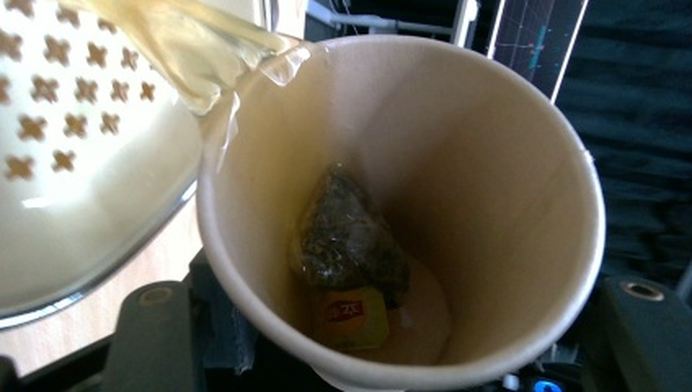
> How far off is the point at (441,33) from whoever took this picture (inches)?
About 67.4 in.
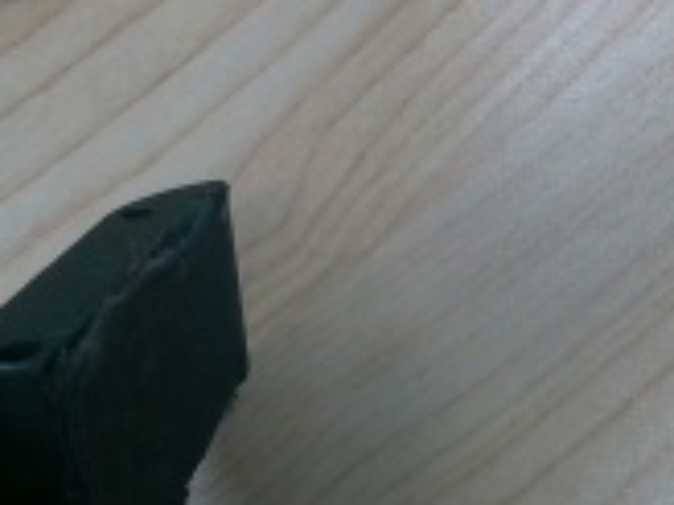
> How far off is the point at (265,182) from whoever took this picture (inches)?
About 4.6 in.
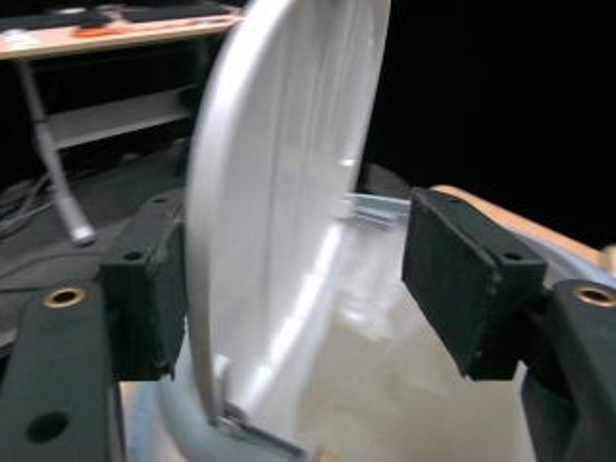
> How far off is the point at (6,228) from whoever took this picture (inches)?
About 64.4 in.
